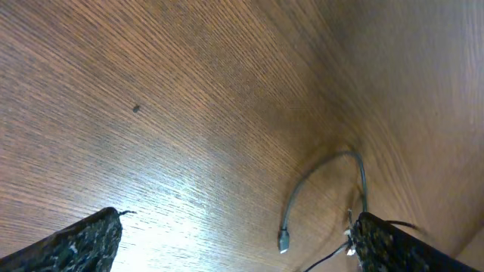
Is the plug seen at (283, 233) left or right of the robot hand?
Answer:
right
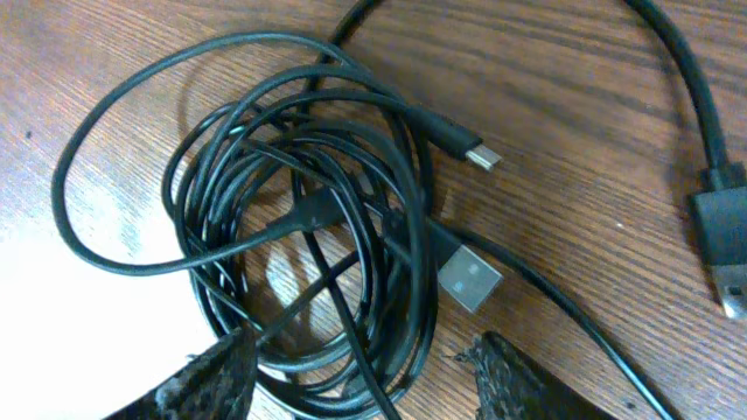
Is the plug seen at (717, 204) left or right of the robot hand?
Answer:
right
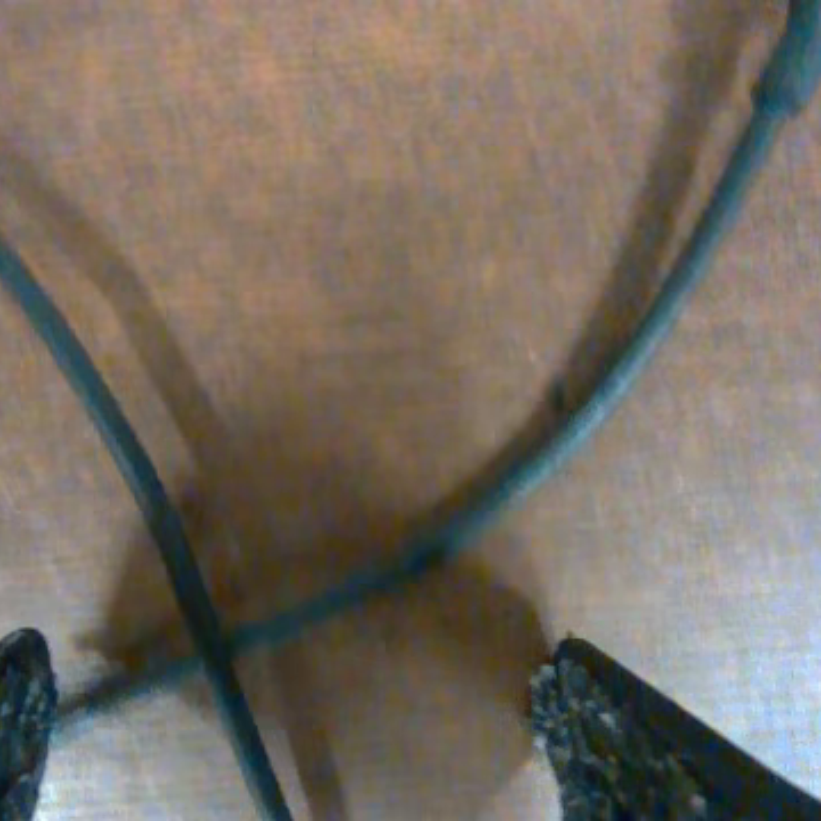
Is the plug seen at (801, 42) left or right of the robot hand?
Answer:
right
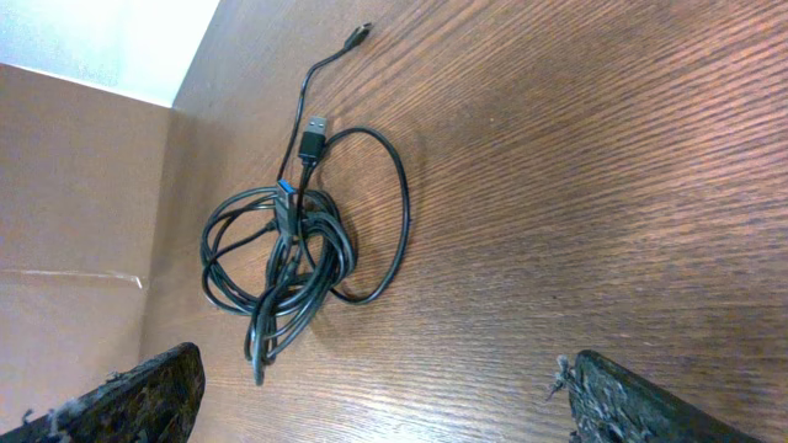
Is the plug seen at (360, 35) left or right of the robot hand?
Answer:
left
